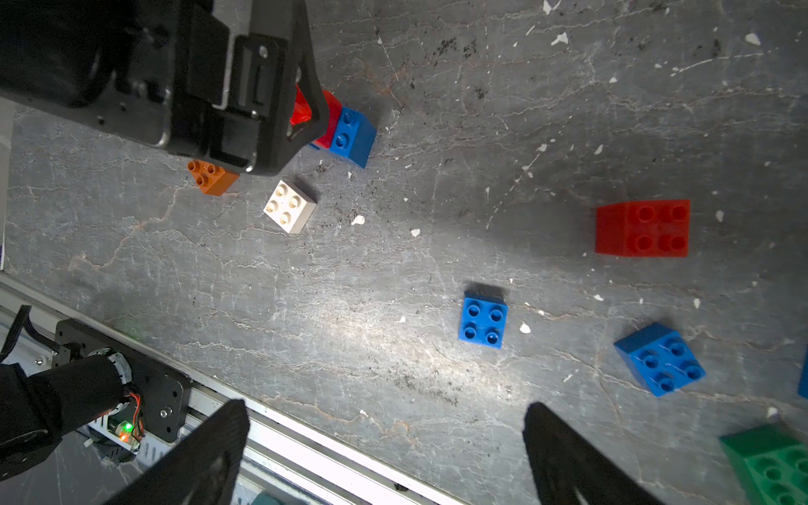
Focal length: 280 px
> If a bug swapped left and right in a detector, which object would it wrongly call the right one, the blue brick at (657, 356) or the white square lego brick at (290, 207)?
the white square lego brick
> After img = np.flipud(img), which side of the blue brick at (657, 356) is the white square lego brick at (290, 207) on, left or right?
left
